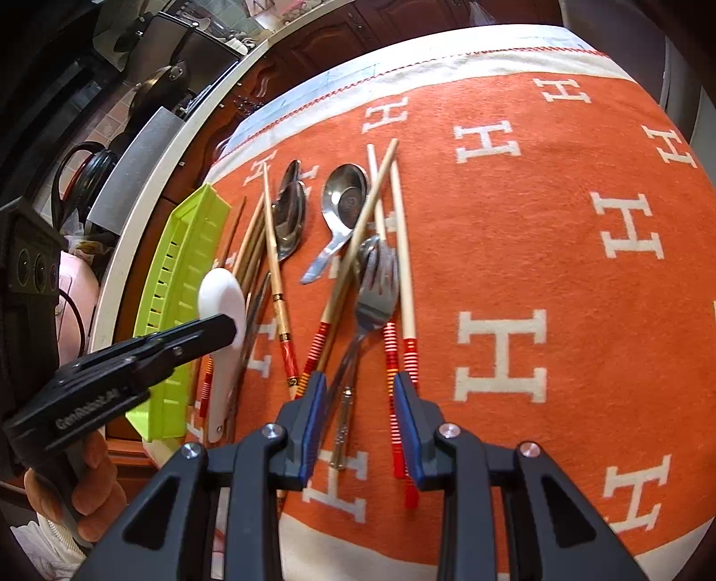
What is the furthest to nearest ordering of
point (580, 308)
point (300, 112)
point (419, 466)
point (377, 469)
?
point (300, 112)
point (377, 469)
point (580, 308)
point (419, 466)

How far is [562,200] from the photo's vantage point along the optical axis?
11.9 cm

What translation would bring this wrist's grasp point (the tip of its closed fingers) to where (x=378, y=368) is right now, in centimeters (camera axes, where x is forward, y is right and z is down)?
(1.9, 1.0, -0.3)

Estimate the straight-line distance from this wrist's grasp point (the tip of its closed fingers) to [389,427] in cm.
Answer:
3.1

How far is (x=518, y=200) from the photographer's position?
133 mm

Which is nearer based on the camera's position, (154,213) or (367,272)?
(367,272)

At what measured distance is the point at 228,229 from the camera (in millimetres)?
289

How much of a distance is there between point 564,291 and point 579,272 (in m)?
0.014

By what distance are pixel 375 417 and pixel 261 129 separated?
457mm

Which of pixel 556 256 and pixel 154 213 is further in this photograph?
pixel 154 213

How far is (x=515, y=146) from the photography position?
0.141 metres

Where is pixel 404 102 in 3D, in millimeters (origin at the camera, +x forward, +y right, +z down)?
(208, 44, -200)

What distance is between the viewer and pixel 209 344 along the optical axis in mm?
137

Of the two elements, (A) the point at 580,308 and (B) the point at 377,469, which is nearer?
(A) the point at 580,308

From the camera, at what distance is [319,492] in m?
0.140

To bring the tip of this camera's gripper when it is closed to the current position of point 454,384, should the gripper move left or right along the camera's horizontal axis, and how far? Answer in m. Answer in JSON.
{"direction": "right", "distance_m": 0.046}

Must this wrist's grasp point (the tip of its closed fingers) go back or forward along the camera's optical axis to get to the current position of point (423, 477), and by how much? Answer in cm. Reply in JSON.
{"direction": "back", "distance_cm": 6.4}

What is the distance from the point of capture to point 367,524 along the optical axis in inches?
4.71

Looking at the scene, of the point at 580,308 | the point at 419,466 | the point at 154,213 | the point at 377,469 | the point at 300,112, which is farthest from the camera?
the point at 154,213

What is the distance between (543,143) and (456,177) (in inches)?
2.89

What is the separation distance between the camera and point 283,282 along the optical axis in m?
0.208

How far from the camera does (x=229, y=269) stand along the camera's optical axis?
0.258 metres

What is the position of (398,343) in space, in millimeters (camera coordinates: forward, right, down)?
(147, 21, 19)

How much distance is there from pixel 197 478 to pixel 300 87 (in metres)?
0.557

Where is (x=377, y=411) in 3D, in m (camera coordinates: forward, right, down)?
(0.141, 0.010, 0.056)

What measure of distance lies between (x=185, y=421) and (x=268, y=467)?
24.0 cm

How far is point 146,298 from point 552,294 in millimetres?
423
